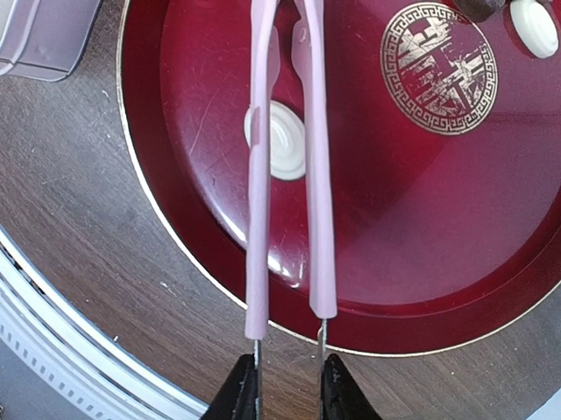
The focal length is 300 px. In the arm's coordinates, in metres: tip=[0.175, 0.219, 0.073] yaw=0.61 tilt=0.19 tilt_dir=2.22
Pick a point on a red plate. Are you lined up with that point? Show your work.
Red plate: at (444, 122)
Where the gripper would land: (289, 289)
Error right in the picture ≈ 0.079 m
Error up in the picture ≈ 0.085 m
Picture right, in the arm's axes = (cos(yaw), sin(yaw)) = (cos(0.61), sin(0.61)) = (0.820, 0.573)
Picture up, in the arm's axes = (-sin(yaw), cos(yaw)) = (-0.573, 0.820)
Move = error right · picture right + error up · picture up = 0.079 · (0.820, 0.573) + 0.085 · (-0.573, 0.820) = (0.016, 0.115) m
Goal = tip + move = (0.175, 0.219) + (0.016, 0.115) = (0.191, 0.334) m
Length of the move = √(0.016² + 0.115²) = 0.116 m
Lined up (within 0.02 m)? 0.116 ≥ 0.02, so no
